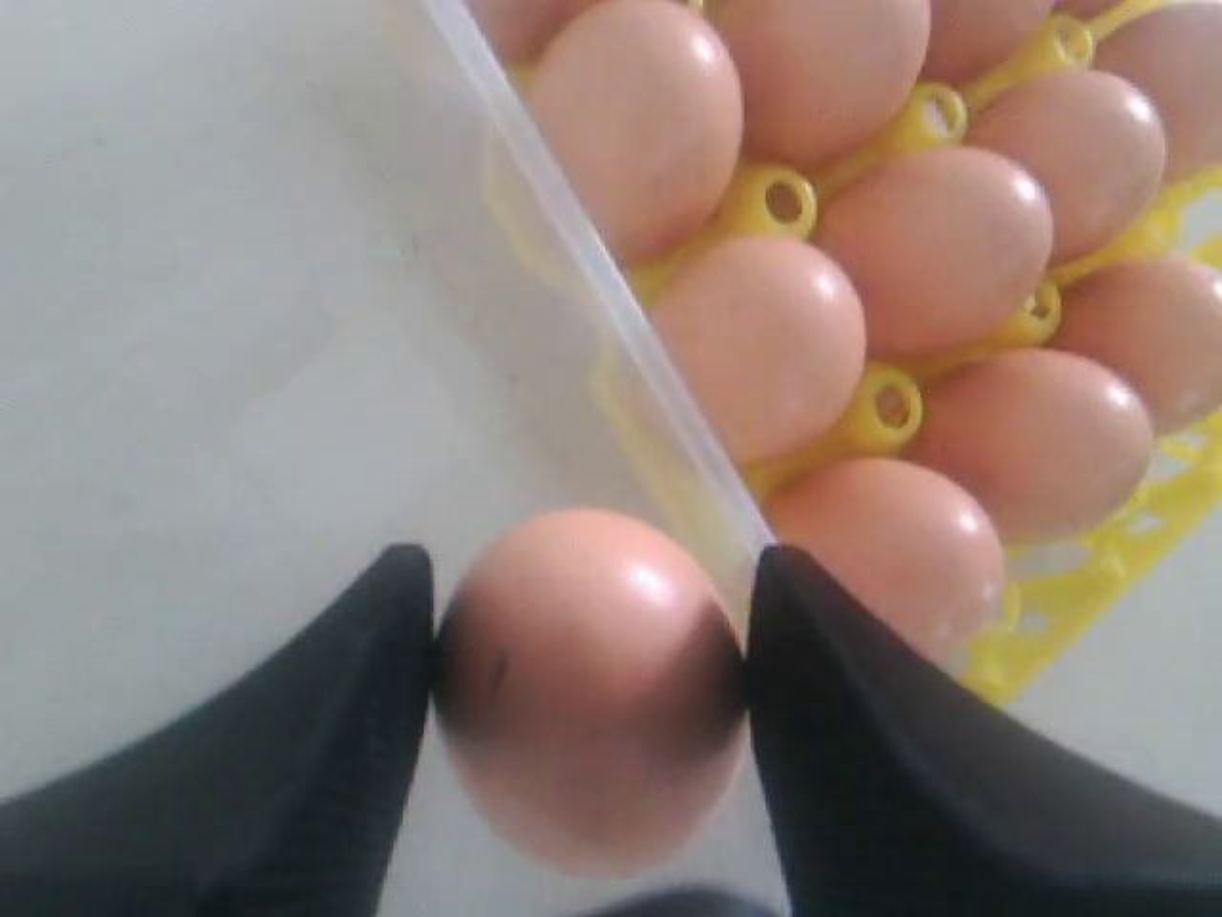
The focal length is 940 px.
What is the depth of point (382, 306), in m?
0.20
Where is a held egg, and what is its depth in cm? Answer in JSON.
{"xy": [589, 690], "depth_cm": 11.0}
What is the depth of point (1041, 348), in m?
0.22
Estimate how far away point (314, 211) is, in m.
0.20
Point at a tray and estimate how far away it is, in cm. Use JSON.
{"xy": [896, 405], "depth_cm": 20.0}
